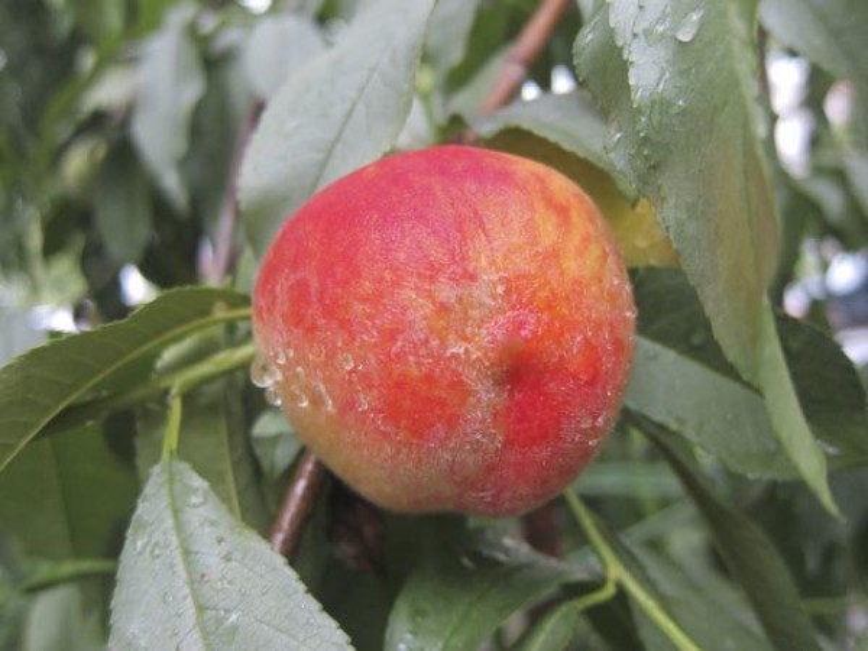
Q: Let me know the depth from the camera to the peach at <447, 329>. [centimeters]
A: approx. 28.3 cm
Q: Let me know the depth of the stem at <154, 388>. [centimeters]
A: approx. 33.6 cm
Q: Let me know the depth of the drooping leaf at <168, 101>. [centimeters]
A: approx. 47.7 cm
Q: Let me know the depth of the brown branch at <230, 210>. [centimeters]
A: approx. 47.3 cm
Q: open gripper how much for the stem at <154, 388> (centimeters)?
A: approx. 0.4 cm
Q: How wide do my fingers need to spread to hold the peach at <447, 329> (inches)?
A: approx. 2.7 in
